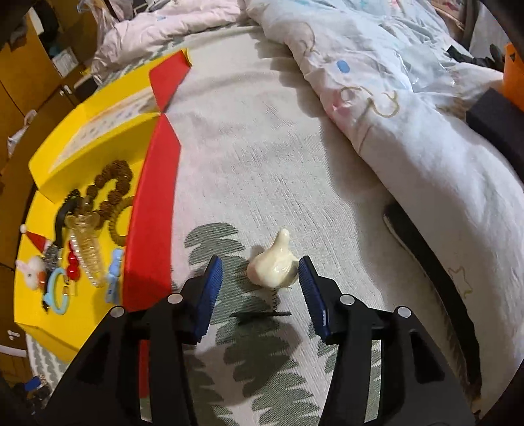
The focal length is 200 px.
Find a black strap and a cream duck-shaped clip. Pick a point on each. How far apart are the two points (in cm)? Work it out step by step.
Black strap: at (426, 256), depth ≈ 14.4 cm
Cream duck-shaped clip: at (272, 265), depth ≈ 12.3 cm
Difference in the image plane ≈ 15.5 cm
Depth difference = 14.4 - 12.3 = 2.1 cm
Distance = √(difference in the image plane² + depth difference²) = √(15.5² + 2.1²) = 15.6 cm
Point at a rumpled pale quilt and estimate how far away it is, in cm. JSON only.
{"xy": [409, 98], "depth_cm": 13.7}
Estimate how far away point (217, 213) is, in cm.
18.1
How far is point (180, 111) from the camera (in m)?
0.261
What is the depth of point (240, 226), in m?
0.173
